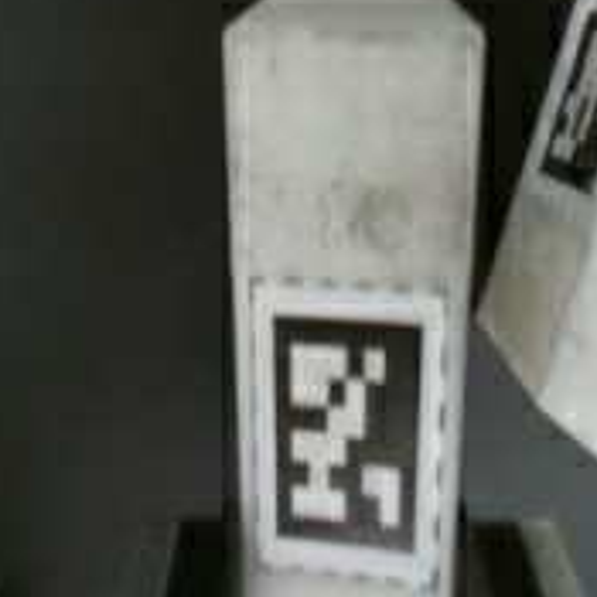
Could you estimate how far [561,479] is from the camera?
0.130 m

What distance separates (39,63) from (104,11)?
15 mm

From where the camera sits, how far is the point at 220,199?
12.0 centimetres

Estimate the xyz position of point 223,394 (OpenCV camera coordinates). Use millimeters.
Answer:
(-17, 12, 125)

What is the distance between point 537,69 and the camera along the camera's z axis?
0.119 metres

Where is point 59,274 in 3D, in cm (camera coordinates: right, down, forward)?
(-5.3, -0.3, 12.1)

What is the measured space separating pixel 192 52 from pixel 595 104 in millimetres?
81

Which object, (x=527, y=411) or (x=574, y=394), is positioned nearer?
(x=574, y=394)

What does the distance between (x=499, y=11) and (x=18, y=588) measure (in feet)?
0.440

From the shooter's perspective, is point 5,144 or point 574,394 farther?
point 5,144

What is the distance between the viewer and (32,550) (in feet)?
0.424

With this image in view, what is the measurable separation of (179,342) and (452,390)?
2.67 inches

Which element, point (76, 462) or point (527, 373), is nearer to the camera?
point (527, 373)

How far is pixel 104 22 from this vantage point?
0.116 metres

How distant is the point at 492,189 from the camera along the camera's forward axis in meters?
0.122

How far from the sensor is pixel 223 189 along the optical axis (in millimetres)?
120

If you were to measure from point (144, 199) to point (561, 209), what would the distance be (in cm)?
8.5

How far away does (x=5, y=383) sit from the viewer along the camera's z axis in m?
0.125

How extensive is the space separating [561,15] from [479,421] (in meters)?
0.055

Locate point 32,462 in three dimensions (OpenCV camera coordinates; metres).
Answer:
(-0.061, 0.021, 0.127)

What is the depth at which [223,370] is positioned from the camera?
0.124m
